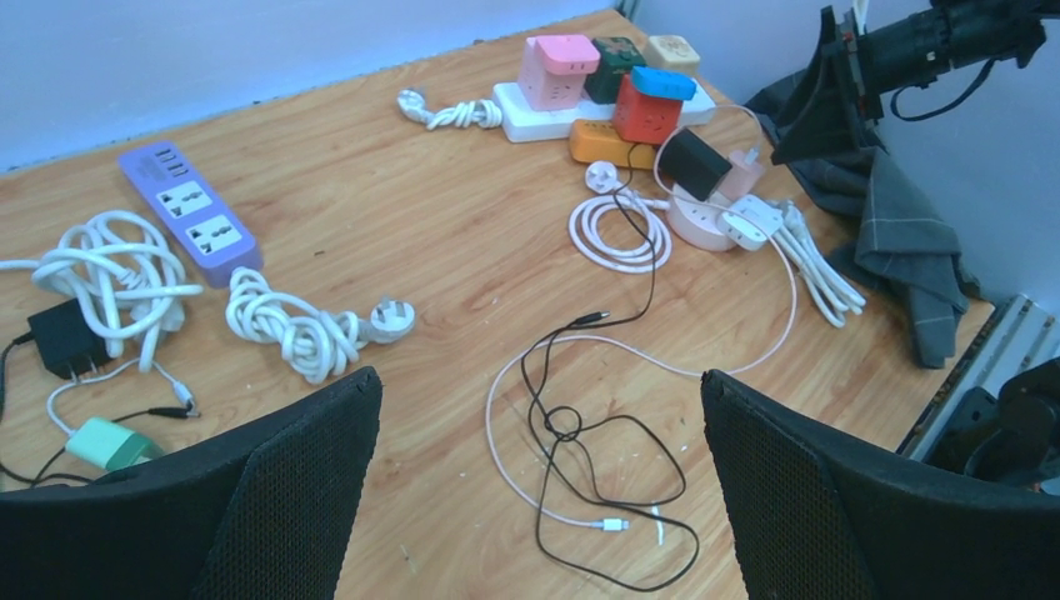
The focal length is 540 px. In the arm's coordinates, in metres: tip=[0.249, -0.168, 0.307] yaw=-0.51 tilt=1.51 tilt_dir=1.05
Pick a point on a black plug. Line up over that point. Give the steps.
Black plug: at (71, 349)
Spot straight below the gripper: (464, 571)
Error right in the picture ≈ -0.300 m
Error up in the picture ≈ 0.122 m
Picture right, in the arm's axes = (cos(yaw), sin(yaw)) = (cos(-0.51), sin(-0.51)) = (0.873, -0.488)
Picture up, in the arm's axes = (-sin(yaw), cos(yaw)) = (0.488, 0.873)
Move = error right × picture right + error up × picture up = -0.300 × (0.873, -0.488) + 0.122 × (0.488, 0.873) = (-0.202, 0.253) m
New position = tip + move = (0.249, -0.168) + (-0.202, 0.253) = (0.047, 0.085) m
Length of the move = √((-0.202)² + 0.253²) = 0.324 m
Lined up already (within 0.02 m)? 0.324 ≥ 0.02, so no
